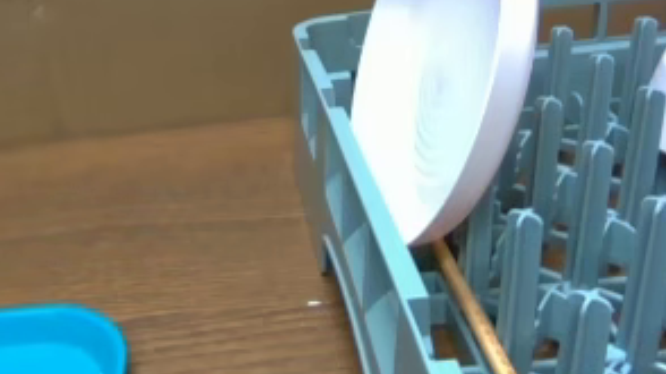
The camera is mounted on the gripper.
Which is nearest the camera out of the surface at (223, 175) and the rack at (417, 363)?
The rack at (417, 363) is nearer.

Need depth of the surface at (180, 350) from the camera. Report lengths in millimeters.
Somewhere near 379 millimeters.

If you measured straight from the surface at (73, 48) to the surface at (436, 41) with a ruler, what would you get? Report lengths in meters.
Best guess: 0.317 meters.

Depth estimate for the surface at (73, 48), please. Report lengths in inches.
Maybe 22.8 inches.

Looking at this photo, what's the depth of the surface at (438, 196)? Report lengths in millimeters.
350 millimeters, roughly.

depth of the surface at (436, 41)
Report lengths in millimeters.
Close to 411 millimeters.

